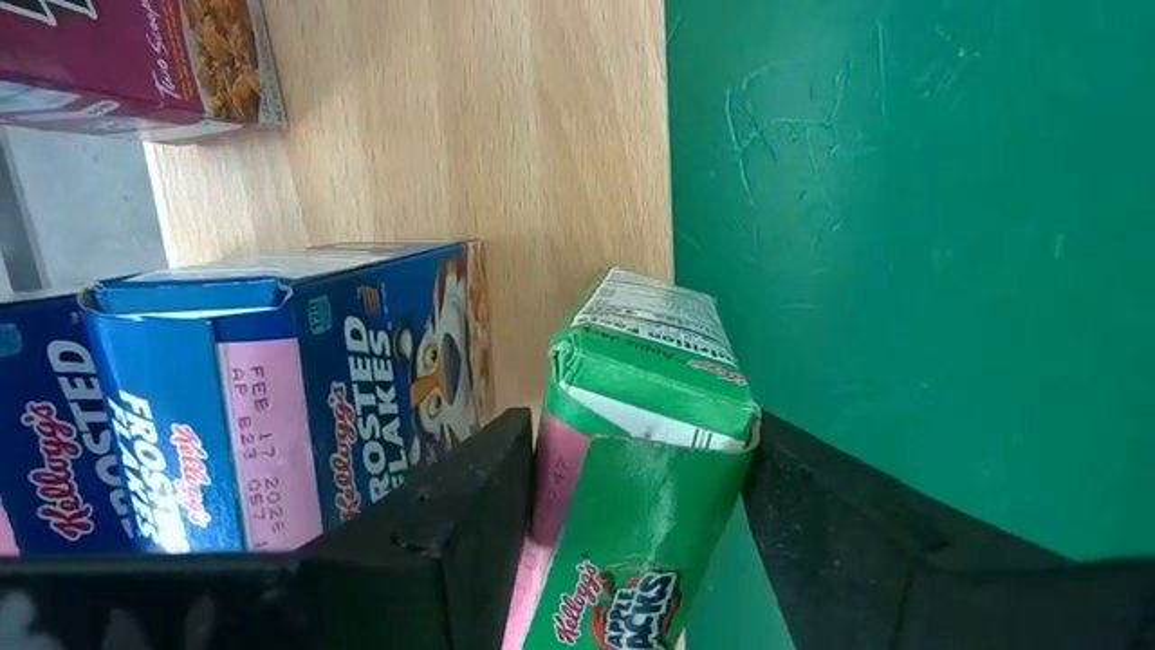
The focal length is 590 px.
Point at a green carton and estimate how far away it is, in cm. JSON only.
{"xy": [646, 441], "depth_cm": 9.1}
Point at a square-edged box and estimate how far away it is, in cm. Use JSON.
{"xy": [295, 362], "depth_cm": 10.0}
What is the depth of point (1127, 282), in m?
0.233
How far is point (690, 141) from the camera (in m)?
0.239
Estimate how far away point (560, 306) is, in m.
0.216
